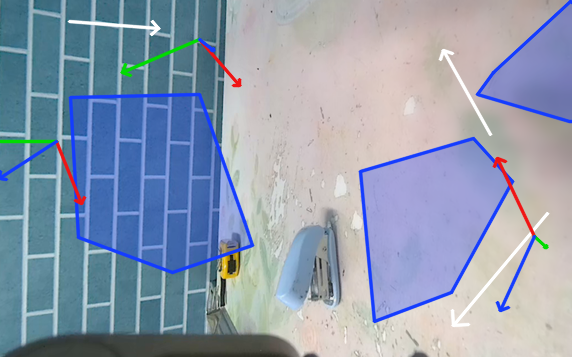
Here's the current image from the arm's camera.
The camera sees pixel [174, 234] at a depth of 80cm.
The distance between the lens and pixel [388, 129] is 24cm.
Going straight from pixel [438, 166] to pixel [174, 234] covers 68cm.
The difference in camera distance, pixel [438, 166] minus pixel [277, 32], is -25cm.
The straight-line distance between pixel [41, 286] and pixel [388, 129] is 71cm.
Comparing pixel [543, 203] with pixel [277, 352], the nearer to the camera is pixel [277, 352].
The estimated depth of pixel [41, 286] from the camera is 73cm.
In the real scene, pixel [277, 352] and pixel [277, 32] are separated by 40cm, point to point.
